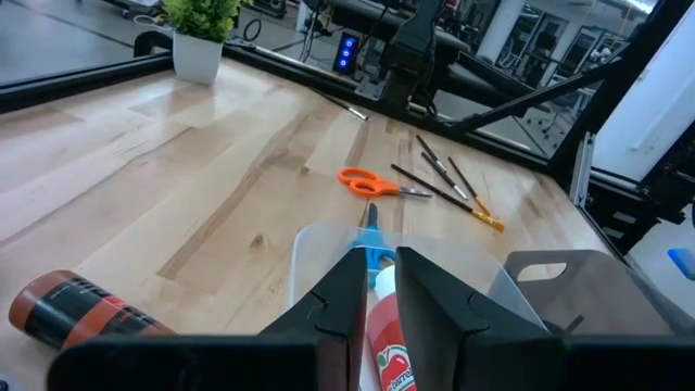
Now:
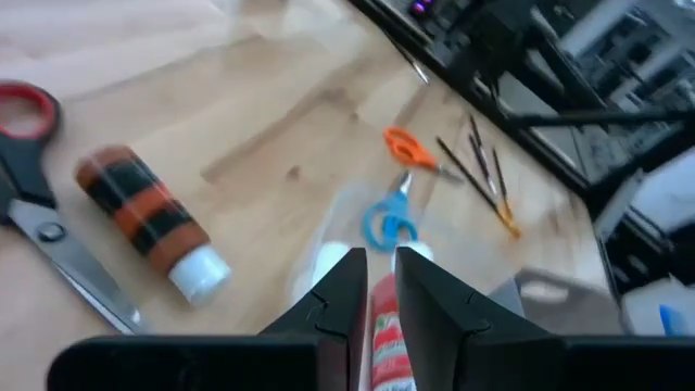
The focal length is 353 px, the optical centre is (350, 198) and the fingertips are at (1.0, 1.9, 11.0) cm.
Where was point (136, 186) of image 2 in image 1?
[83, 307]
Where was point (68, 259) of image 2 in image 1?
out of view
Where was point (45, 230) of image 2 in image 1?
out of view
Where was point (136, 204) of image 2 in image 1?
[84, 325]
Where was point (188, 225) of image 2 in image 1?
[148, 327]
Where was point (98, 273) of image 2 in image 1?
out of view
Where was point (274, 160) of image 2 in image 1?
[232, 236]
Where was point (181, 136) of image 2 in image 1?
[129, 243]
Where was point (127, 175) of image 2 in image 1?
[70, 299]
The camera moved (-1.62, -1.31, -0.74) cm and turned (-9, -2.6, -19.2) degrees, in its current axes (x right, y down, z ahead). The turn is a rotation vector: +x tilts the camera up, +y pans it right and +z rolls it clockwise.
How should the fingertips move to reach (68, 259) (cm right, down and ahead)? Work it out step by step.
Same point in image 1: out of view, so can't triangulate
Depth ≈ 17.6 cm
Right of the camera = (x - centre x) · depth / focal length = (68 - 350) · 17.6 / 353 = -14.1 cm
Down from the camera = (y - centre y) · depth / focal length = (259 - 198) · 17.6 / 353 = 3.0 cm
From the fingertips = (right, down, depth) - fingertips = (-14.1, 3.0, 17.6) - (1.0, 1.9, 11.0) = (-15.1, 1.1, 6.6) cm
Would closing now pinch that exact spot? no
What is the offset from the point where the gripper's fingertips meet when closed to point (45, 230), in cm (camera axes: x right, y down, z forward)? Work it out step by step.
Same point in image 1: out of view, so can't triangulate
Depth ≈ 17.7 cm
Right of the camera ≈ -15.5 cm
Down from the camera ≈ 1.6 cm
From the fingertips = (right, down, depth) - fingertips = (-15.5, 1.6, 17.7) - (1.0, 1.9, 11.0) = (-16.5, -0.3, 6.7) cm
Would closing now pinch that exact spot? no
